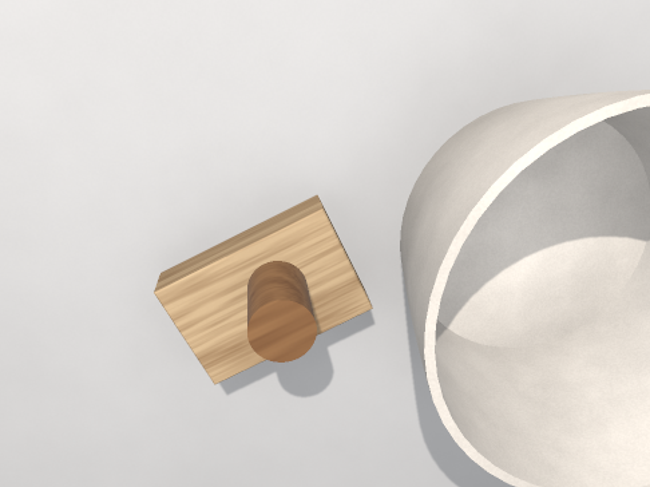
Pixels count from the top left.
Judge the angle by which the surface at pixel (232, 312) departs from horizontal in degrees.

0

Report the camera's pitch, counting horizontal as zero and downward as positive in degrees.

70

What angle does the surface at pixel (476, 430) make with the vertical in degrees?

7

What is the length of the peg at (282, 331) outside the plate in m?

0.034

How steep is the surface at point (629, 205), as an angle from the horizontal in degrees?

0

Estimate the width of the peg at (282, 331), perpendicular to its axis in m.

0.021

